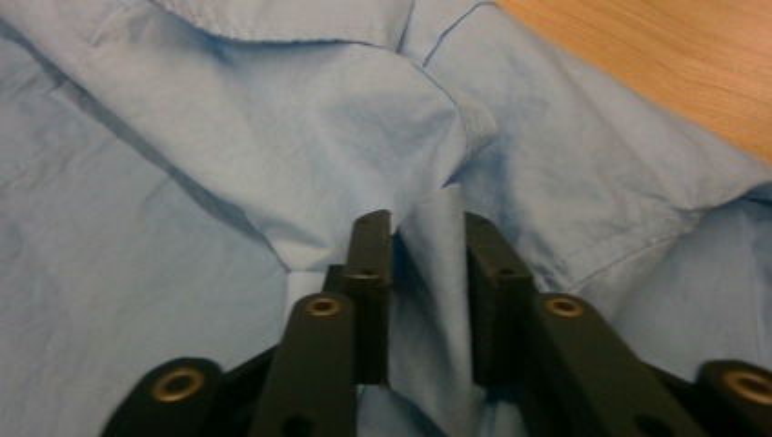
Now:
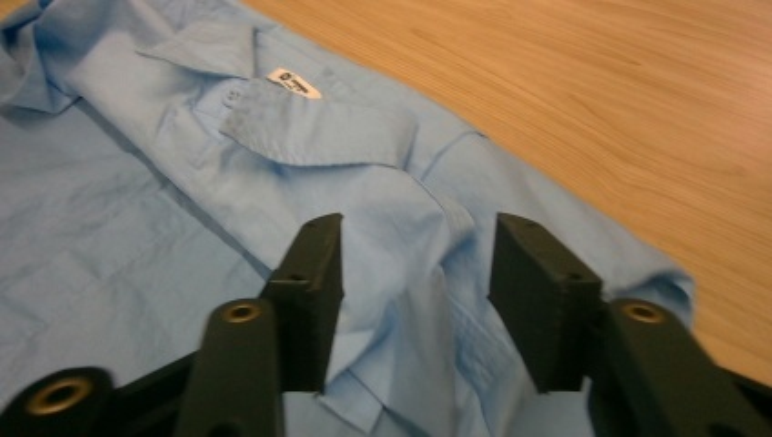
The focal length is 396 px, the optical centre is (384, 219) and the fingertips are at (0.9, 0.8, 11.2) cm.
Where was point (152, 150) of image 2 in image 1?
[26, 22]
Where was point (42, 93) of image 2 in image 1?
out of view
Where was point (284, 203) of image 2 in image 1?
[228, 95]
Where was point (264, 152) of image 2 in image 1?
[191, 20]
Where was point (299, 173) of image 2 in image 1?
[248, 57]
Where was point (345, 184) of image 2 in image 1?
[314, 72]
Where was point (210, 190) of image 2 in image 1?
[114, 77]
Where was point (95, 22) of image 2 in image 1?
out of view
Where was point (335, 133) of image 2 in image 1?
[299, 2]
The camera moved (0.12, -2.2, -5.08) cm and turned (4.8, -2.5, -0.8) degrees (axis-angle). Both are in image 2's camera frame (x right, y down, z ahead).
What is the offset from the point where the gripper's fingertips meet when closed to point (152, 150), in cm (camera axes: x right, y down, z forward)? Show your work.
In image 1: (26, 22)
Lens distortion: small
Without the rotation = (26, 22) rotated by (-4.8, 2.5, 0.8) degrees = (71, 64)
Disparity in y = 64 - 150 = -86 px
Pixels from centre = 64 - 219 = -155 px
Depth = (focal length * move down - pixels from centre * move ahead) / disparity = (396 * (-2.2) - (-155) * (-5.08)) / (-86) = (-871.2 - 787.4) / (-86) = -1658.6 / (-86) = 19.3 cm
Right of the camera = (x - centre x) * depth / focal length = (152 - 384) * 19.3 / 396 = -11.3 cm
Down from the camera = (y - centre y) * depth / focal length = (150 - 219) * 19.3 / 396 = -3.4 cm
From the fingertips = (right, down, depth) - fingertips = (-11.3, -3.4, 19.3) - (0.9, 0.8, 11.2) = (-12.2, -4.2, 8.1) cm
Between the fingers? no
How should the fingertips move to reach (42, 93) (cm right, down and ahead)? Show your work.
In image 1: out of view, so can't triangulate
Depth by eye: about 22.9 cm
Right of the camera = (x - centre x) * depth / focal length = (42 - 384) * 22.9 / 396 = -19.8 cm
Down from the camera = (y - centre y) * depth / focal length = (93 - 219) * 22.9 / 396 = -7.3 cm
From the fingertips = (right, down, depth) - fingertips = (-19.8, -7.3, 22.9) - (0.9, 0.8, 11.2) = (-20.7, -8.1, 11.7) cm
Between the fingers? no
